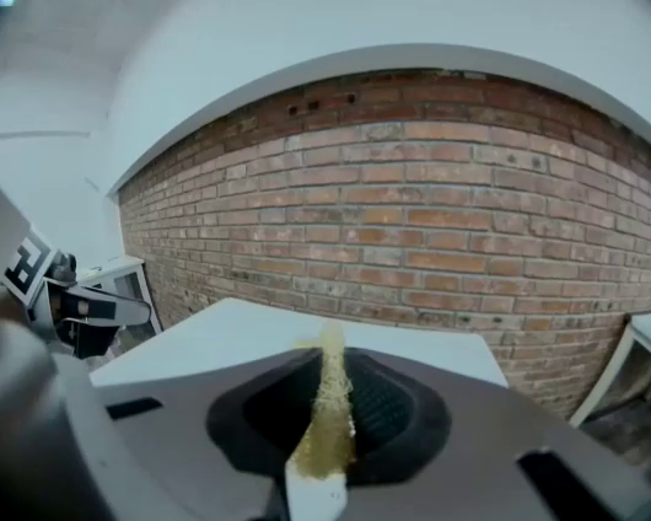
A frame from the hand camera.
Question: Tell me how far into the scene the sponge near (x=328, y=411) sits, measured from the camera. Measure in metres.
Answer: Depth: 0.093 m.

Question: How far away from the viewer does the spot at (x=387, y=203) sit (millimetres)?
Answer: Estimated at 472 mm.

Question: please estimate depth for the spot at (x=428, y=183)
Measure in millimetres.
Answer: Roughly 421 mm from the viewpoint.

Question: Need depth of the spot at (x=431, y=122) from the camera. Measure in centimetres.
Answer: Depth: 37.2 cm.

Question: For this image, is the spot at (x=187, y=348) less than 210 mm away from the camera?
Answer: nope

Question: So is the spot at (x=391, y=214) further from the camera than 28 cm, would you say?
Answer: yep

